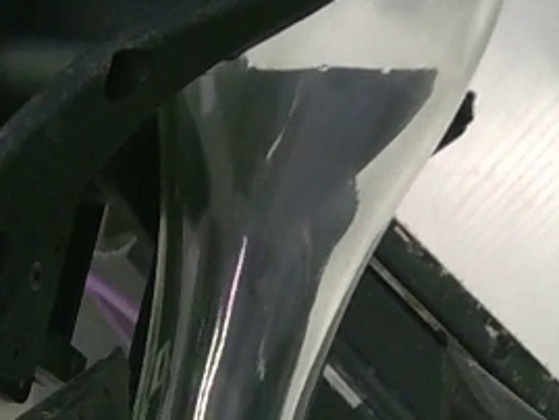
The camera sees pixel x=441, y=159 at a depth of 422 mm.
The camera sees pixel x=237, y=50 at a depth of 133 mm.
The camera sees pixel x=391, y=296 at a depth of 455 mm.
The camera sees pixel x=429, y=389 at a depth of 449 mm.
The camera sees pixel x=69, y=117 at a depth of 117 mm.
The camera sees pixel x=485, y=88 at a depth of 402 mm.
